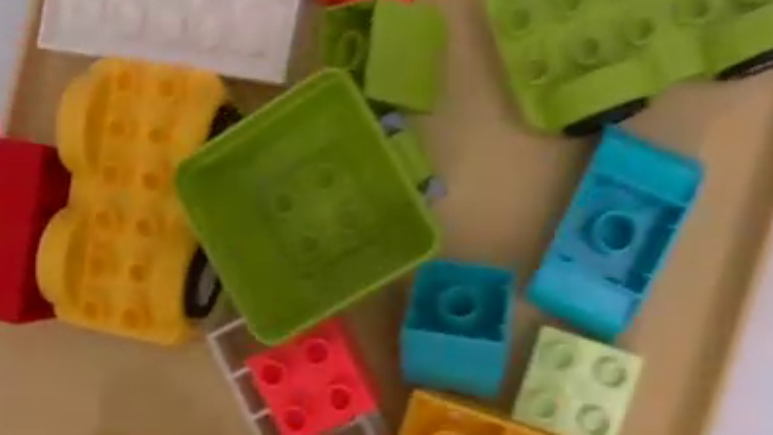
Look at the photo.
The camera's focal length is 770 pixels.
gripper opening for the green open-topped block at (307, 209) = 3 in.
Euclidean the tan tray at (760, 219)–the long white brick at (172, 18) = 8 in.
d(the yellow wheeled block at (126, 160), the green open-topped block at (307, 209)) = 3 in.
